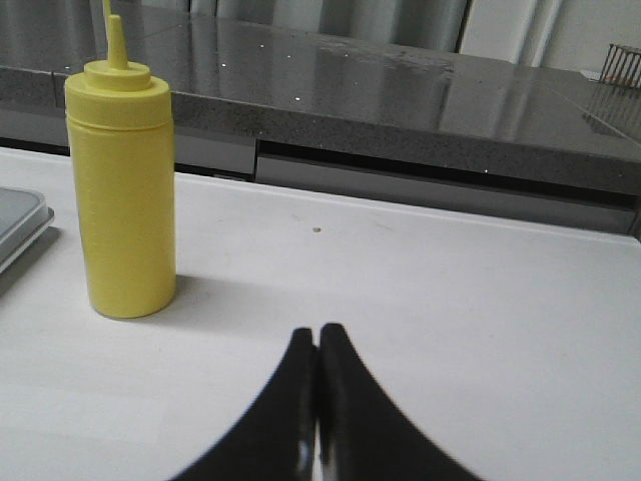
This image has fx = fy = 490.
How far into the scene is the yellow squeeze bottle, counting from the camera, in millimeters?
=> 287 mm
